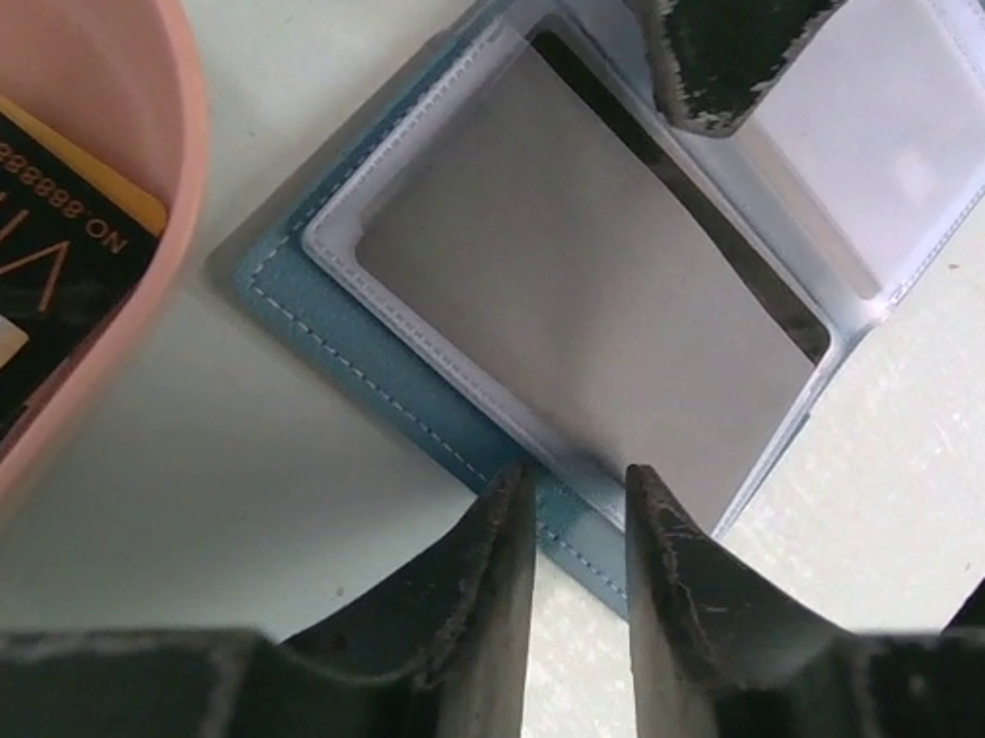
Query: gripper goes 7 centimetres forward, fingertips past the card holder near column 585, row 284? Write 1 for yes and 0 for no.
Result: 1
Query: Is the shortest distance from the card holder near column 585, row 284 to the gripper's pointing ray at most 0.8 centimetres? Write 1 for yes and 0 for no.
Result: 0
